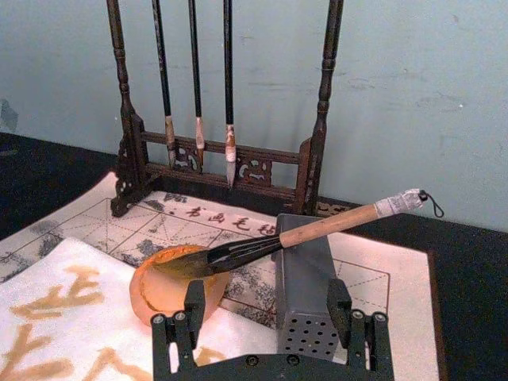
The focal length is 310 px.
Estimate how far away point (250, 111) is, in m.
0.480
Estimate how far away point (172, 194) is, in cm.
48.5
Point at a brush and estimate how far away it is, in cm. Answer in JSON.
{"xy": [226, 257], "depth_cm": 28.3}
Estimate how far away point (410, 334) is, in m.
0.269
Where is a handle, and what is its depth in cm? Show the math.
Position in the image: (408, 200)
Edges: (281, 243), (419, 196)
Size in the image = √((419 - 281)² + (243 - 196)²) = 146 px
Real size ≈ 11.3 cm
Depth = focal length · real size / size in the image = 310 · 11.3 / 146 = 24.0 cm
